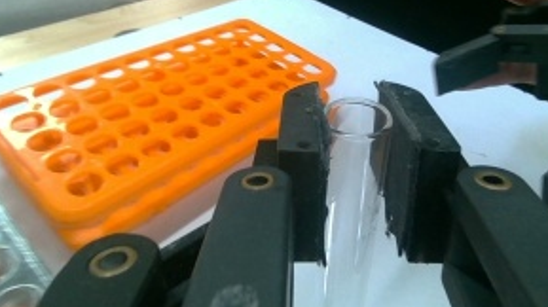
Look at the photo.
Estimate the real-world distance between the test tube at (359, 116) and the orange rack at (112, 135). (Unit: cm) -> 20.6 centimeters
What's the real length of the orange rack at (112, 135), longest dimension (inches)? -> 9.3 inches
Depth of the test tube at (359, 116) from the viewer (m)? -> 0.100 meters
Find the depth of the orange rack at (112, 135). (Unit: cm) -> 25.6 centimeters
